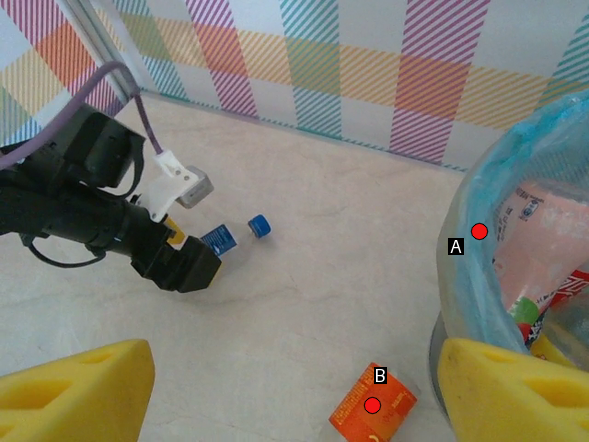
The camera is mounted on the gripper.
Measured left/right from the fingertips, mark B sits 7.9 cm to the right.
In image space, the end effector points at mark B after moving down.
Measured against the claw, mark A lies right.
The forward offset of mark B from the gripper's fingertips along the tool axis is 17.0 cm.
